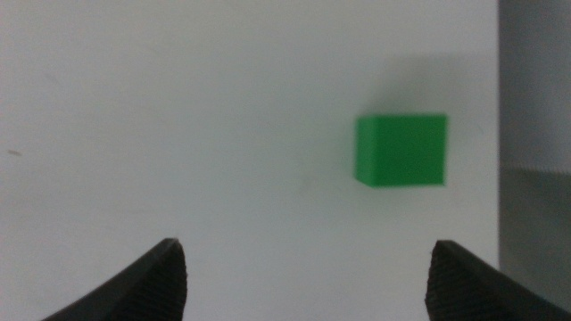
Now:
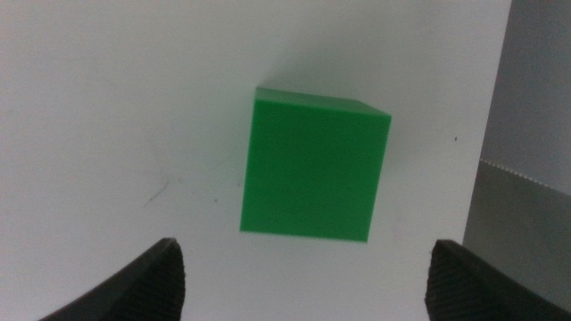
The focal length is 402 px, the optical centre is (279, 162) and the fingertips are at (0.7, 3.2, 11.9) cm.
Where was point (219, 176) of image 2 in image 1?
[338, 172]
